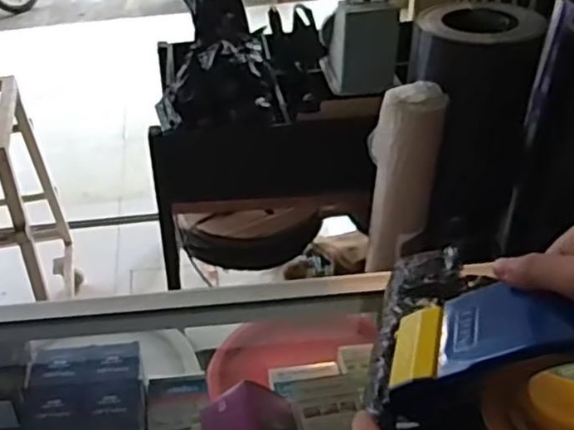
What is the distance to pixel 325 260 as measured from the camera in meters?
2.33

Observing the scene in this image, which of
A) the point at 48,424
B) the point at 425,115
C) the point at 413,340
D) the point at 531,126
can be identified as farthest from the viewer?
the point at 531,126

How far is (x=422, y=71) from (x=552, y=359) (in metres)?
1.16

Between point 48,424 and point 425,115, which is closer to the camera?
point 48,424

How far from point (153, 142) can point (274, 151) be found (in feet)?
1.02

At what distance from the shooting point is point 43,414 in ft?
1.83

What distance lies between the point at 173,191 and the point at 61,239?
2.555 feet

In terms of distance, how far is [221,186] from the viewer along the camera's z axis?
1.71 metres

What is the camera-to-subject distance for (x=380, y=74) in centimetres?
187.3

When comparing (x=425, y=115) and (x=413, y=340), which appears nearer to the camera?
(x=413, y=340)

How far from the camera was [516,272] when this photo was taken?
0.35 m

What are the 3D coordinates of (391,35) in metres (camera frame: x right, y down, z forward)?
(0.266, -0.472, 1.833)

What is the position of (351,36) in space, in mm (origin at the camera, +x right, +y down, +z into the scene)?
(159, -468, 1806)

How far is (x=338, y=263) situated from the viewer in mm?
2257

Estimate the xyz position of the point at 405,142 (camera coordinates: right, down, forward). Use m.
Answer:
(0.222, -0.139, 1.338)

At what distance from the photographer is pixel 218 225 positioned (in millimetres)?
2001

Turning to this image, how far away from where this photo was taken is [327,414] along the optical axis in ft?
1.90

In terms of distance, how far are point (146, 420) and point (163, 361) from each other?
414 mm

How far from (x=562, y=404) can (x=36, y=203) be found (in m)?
1.99

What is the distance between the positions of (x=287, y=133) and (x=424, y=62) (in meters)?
0.40

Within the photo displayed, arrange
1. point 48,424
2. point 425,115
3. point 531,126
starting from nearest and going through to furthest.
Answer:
1. point 48,424
2. point 425,115
3. point 531,126

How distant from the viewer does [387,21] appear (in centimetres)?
181.3
